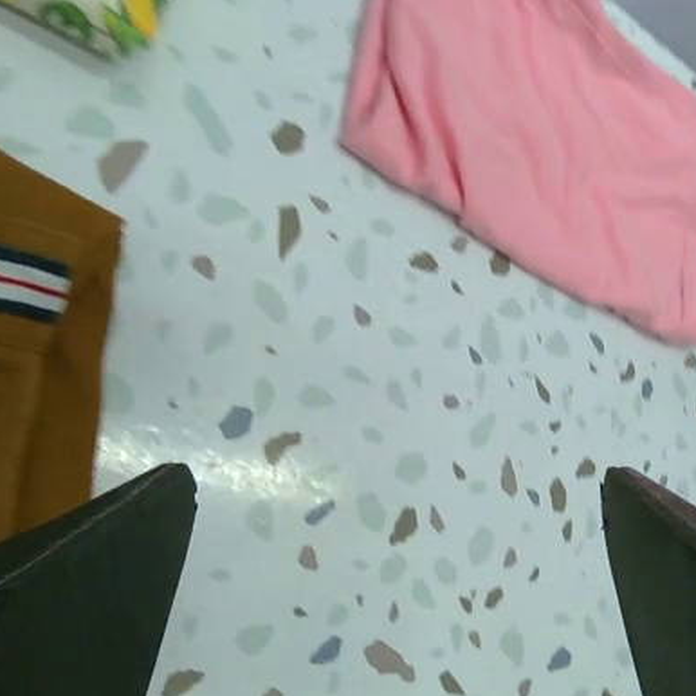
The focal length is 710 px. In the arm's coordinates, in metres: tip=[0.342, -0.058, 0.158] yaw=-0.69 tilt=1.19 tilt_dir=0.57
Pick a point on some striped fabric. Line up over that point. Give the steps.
Striped fabric: at (17, 282)
Going straight down, the gripper lands at: (165, 504)
Offset right in the picture ≈ -0.063 m
Offset up in the picture ≈ 0.058 m
Picture right, in the arm's axes = (cos(yaw), sin(yaw)) = (cos(-0.69), sin(-0.69)) = (0.771, -0.637)
Picture up, in the arm's axes = (-sin(yaw), cos(yaw)) = (0.637, 0.771)
Move = offset right × picture right + offset up × picture up = -0.063 × (0.771, -0.637) + 0.058 × (0.637, 0.771) = (-0.012, 0.085) m
Goal = tip + move = (0.342, -0.058) + (-0.012, 0.085) = (0.330, 0.027) m
Length of the move = √((-0.012)² + 0.085²) = 0.086 m
Already lined up (within 0.02 m)? 0.086 ≥ 0.02, so no
